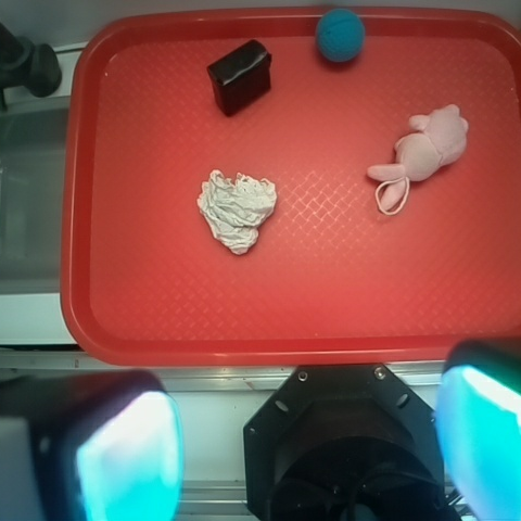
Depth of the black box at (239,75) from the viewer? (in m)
0.265 m.
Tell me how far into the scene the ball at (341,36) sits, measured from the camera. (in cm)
27.9 cm.
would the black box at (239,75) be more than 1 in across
Yes.
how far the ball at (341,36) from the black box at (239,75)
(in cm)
8.9 cm.
